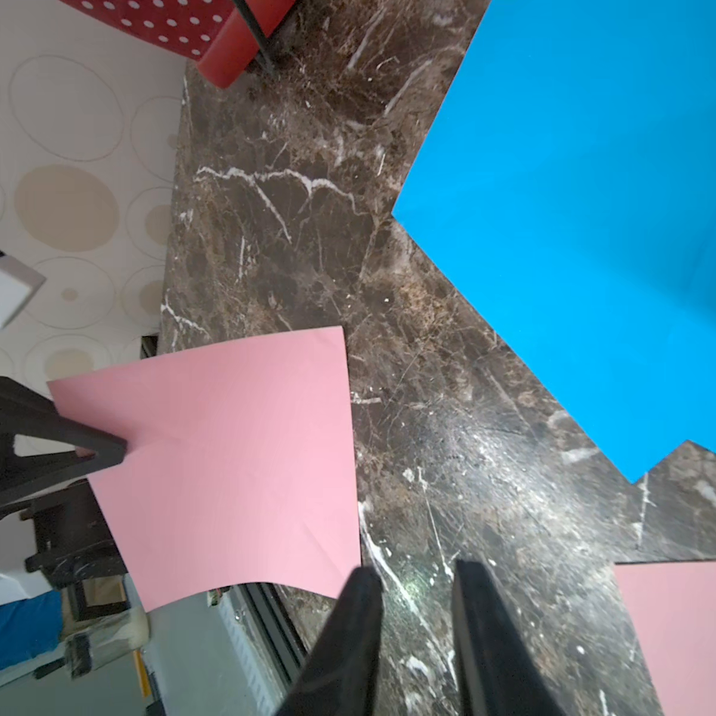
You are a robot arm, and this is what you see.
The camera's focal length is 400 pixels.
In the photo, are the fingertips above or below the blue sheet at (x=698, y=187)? below
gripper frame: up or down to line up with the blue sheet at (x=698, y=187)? up
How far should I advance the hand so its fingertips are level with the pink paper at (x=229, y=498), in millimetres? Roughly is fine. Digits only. 136
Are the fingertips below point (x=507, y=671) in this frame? no
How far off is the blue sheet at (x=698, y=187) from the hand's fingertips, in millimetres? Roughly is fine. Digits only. 156
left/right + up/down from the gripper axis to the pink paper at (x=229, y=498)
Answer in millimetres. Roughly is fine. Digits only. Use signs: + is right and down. (-125, 111)
